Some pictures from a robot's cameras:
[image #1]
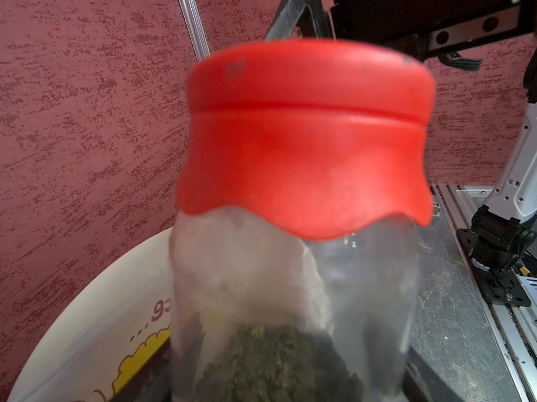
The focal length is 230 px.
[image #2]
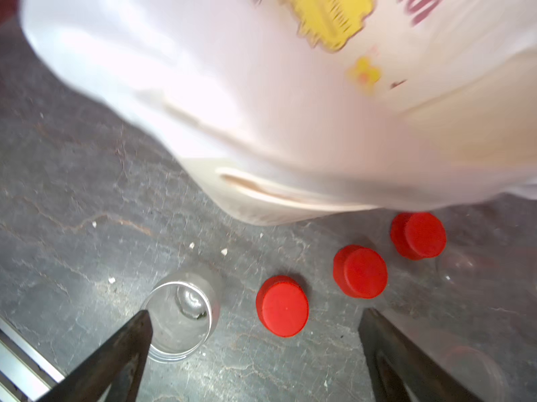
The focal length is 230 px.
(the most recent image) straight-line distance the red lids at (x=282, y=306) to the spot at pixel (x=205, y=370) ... 0.133 m.
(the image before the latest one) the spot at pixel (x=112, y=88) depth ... 0.498 m.
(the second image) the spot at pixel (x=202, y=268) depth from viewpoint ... 0.325 m.
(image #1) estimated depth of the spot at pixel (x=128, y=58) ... 0.526 m.
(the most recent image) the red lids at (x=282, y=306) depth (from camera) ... 0.303 m.
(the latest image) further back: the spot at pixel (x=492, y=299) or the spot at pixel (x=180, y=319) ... The spot at pixel (x=492, y=299).
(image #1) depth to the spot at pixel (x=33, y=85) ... 0.380 m.
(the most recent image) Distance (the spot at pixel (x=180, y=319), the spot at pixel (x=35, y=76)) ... 0.432 m.
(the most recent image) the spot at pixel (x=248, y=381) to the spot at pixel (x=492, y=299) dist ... 0.391 m.
